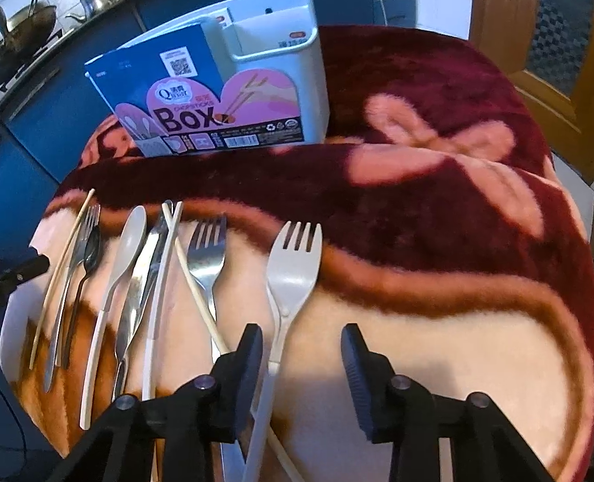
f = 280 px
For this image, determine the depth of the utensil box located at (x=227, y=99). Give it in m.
about 0.162m
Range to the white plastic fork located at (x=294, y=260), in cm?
about 14.0cm
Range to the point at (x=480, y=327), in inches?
about 4.3in
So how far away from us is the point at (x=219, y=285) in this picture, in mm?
about 146mm
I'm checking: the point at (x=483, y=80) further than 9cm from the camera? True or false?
true
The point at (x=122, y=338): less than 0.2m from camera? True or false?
true
